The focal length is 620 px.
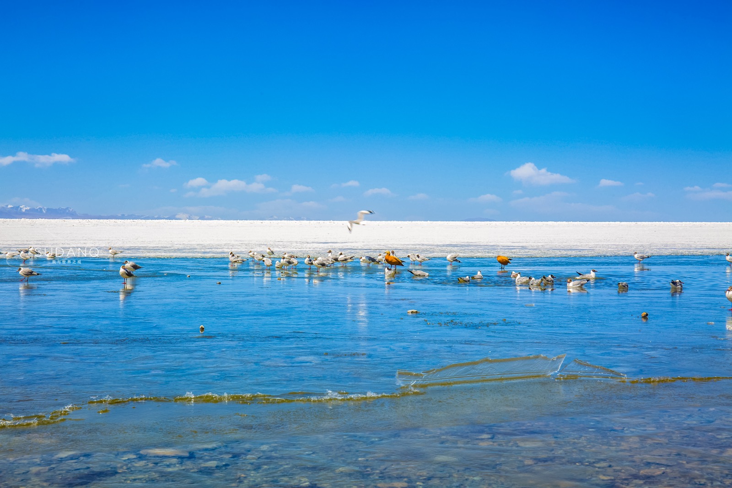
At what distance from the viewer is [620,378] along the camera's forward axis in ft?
26.5

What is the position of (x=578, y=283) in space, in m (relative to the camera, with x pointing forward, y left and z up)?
(18.22, -6.28, -1.18)

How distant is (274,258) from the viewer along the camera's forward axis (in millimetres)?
31141

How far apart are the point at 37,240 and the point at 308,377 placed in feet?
165

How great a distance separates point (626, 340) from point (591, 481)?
6354mm

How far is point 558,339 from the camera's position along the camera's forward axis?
423 inches

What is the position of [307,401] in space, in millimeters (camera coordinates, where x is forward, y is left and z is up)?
(7023, 670, -1798)

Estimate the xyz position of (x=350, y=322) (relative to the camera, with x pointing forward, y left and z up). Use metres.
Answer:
(12.41, 0.31, -1.57)

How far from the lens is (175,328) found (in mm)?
11539

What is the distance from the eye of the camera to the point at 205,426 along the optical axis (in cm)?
620

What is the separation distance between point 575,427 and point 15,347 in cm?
828

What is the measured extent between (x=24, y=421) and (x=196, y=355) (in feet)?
10.7

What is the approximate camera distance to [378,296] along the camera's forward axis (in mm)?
16953

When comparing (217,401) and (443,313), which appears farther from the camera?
(443,313)

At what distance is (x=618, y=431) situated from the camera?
19.8ft

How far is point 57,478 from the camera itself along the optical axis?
16.0 feet

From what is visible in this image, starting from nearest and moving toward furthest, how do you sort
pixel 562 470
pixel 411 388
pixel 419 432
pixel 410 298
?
1. pixel 562 470
2. pixel 419 432
3. pixel 411 388
4. pixel 410 298

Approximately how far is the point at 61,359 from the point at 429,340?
5735 millimetres

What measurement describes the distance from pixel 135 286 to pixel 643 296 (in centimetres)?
1474

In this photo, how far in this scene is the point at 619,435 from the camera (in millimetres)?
5918

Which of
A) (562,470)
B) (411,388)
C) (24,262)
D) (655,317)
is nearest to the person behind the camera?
(562,470)

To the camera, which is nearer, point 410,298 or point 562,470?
point 562,470

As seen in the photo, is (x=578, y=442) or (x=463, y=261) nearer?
(x=578, y=442)
